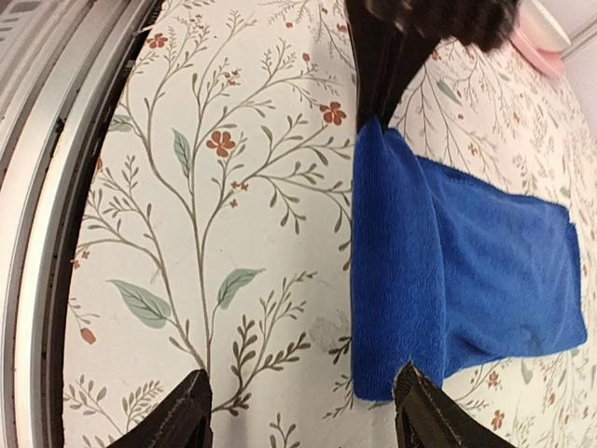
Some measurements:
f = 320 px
**Give me the direct distance from point (52, 165) to point (310, 376). Report lengths in millimetres.**
175

**camera to point (310, 376) distance pls
Report lengths in millimetres.**
147

**Point (258, 67) from point (196, 210), distance? Report lengths in millimetres.**
106

**How much distance separates the camera from point (52, 165)? Report lengths in millimetres.**
132

**Point (196, 210) is how far from the camera? Report lengths in millimetres.**
153

**Of point (451, 150) and point (258, 67), which one is farther from the camera?**
point (451, 150)

